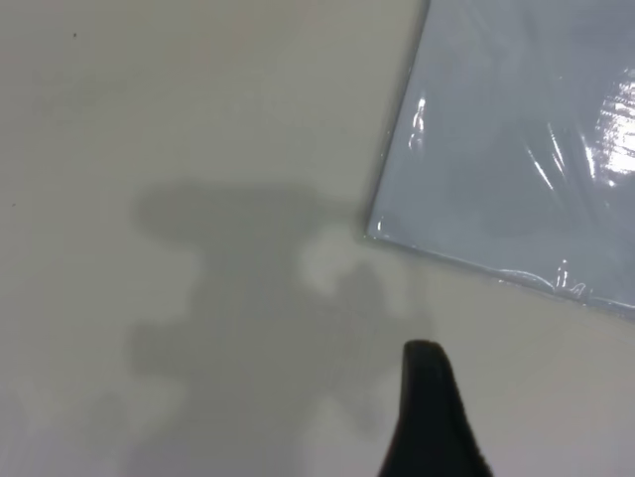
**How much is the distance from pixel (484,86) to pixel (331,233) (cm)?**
~11.8 cm

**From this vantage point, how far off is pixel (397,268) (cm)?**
Maybe 33.4 cm.

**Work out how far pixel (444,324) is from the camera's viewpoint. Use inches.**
It's about 13.2 in away.

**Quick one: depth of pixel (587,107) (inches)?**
It's 13.6 in away.

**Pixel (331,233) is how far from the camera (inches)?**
13.0 in, roughly.

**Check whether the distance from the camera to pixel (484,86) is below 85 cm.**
yes

